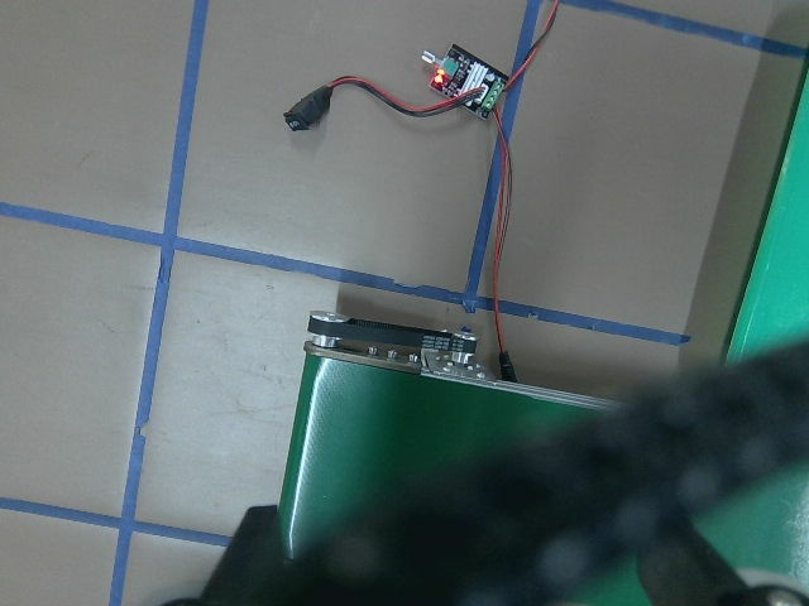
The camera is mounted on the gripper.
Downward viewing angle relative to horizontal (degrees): 82
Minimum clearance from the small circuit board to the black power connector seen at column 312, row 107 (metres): 0.072
